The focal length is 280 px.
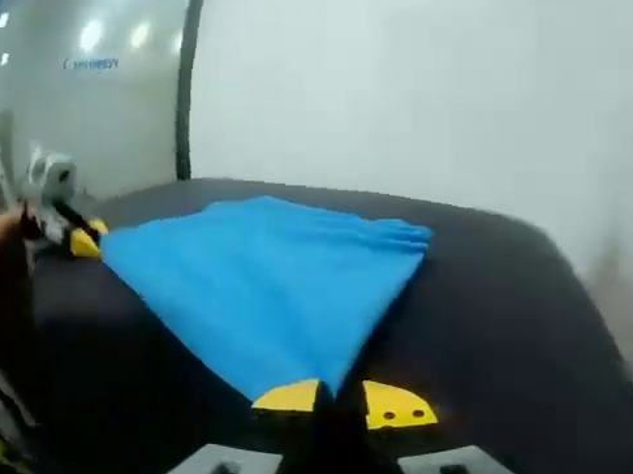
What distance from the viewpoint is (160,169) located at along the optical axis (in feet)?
3.42

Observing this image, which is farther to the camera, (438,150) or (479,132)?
(438,150)

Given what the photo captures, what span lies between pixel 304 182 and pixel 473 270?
2.031 ft

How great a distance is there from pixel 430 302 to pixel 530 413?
0.12 meters

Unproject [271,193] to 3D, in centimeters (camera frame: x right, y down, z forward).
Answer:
(-10.8, -10.5, 65.2)

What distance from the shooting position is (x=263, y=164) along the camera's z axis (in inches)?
34.37

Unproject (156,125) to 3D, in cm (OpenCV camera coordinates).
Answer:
(-68.1, -47.5, 95.7)

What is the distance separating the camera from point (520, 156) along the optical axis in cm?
46.9

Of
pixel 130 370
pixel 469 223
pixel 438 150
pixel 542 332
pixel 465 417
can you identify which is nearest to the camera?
pixel 465 417

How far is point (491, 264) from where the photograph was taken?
0.27 meters

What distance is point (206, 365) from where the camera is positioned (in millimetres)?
135

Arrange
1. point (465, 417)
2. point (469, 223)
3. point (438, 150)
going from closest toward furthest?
point (465, 417) < point (469, 223) < point (438, 150)

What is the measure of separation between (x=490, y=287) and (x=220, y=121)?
3.317 feet

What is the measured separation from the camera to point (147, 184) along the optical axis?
1.01 metres

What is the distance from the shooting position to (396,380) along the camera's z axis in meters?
0.12

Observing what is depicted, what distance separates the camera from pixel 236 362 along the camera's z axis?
0.442 feet

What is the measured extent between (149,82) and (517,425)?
1.32 meters

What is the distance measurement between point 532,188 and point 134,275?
0.71 metres

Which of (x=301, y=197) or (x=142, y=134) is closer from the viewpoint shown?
(x=301, y=197)

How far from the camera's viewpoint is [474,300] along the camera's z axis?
19.9 cm

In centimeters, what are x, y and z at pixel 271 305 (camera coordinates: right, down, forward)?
(-3.0, 4.5, 17.7)

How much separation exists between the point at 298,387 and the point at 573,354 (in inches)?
7.53

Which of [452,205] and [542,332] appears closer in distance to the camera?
[542,332]
